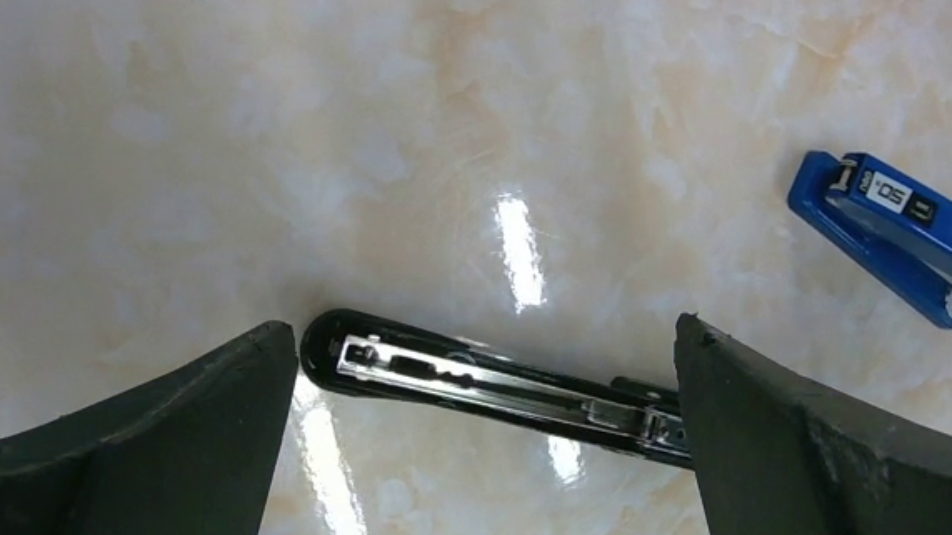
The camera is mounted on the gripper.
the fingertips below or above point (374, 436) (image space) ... above
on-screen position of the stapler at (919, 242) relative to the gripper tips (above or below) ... above
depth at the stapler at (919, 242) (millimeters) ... 298
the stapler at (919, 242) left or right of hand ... right
